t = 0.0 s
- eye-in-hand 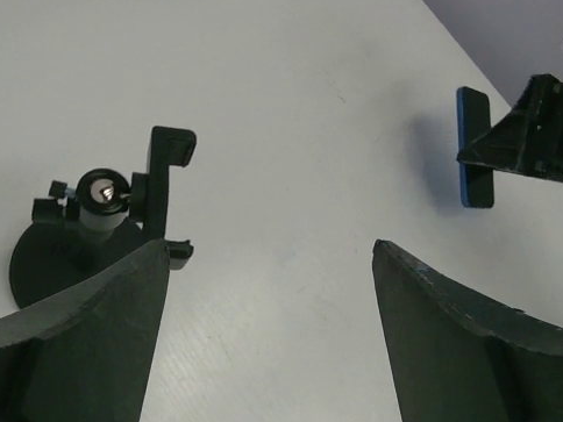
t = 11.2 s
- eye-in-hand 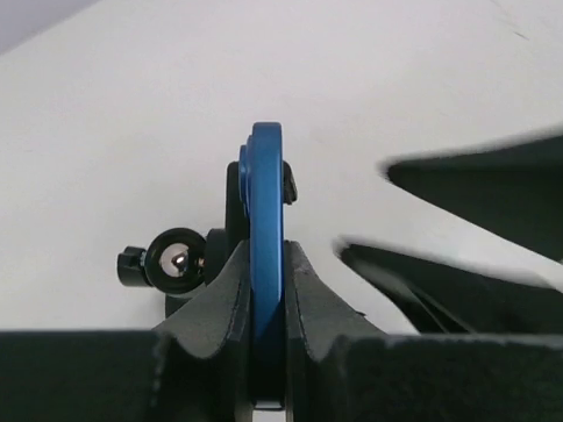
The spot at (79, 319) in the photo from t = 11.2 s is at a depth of 34.8 cm.
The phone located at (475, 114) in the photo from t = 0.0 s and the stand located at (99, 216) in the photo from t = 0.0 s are 48.3 cm apart.
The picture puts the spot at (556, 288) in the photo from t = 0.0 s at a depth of 61.3 cm.
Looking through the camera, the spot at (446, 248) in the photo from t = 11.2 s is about 35.0 cm away.
